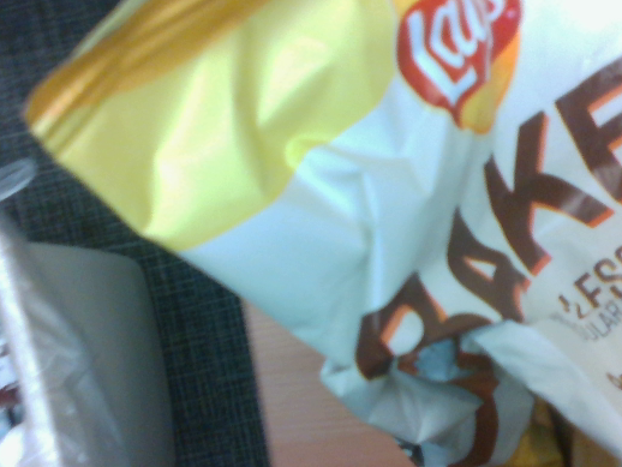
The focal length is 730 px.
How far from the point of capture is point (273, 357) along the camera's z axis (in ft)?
1.16

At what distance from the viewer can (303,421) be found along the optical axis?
1.156 feet

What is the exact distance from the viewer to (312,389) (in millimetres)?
353

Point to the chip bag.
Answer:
[426, 203]

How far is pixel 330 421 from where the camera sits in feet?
1.15

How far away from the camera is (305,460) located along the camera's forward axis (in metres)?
0.35

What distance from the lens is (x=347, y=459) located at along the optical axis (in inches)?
13.77
